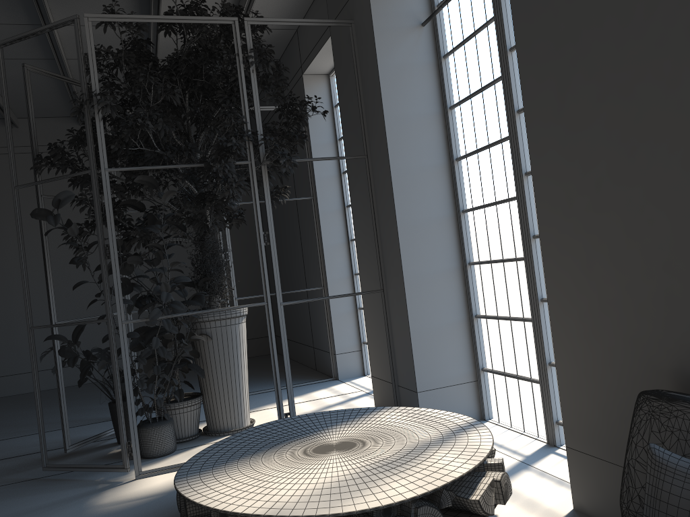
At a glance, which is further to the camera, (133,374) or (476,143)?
(133,374)

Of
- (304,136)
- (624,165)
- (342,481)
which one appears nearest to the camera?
(624,165)

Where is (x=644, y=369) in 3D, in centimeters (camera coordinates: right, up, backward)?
(124, -46, -246)

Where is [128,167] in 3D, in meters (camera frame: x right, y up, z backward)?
(-1.60, 0.67, -4.40)

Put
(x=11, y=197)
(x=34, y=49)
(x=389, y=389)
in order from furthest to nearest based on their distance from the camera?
(x=11, y=197), (x=34, y=49), (x=389, y=389)

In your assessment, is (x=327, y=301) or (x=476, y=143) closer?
(x=476, y=143)

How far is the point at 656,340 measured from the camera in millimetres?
2389

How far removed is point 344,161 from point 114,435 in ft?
13.0

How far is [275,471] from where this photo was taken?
116 inches

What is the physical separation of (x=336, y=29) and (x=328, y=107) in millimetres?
1973

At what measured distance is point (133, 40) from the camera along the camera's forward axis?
5769mm

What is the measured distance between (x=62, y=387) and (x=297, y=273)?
403 cm

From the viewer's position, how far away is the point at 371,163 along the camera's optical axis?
5007 mm

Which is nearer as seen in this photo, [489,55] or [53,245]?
[489,55]

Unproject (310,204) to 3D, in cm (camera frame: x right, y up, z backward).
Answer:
(-43, 69, -758)

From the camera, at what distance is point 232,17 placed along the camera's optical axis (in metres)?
4.71

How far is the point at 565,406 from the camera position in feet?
9.73

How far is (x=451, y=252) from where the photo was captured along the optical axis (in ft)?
15.7

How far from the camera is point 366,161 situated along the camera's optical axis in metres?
5.02

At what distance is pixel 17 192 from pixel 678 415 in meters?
4.62

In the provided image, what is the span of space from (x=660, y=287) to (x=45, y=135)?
966 cm

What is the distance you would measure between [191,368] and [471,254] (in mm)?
2562

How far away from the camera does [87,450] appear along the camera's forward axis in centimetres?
532
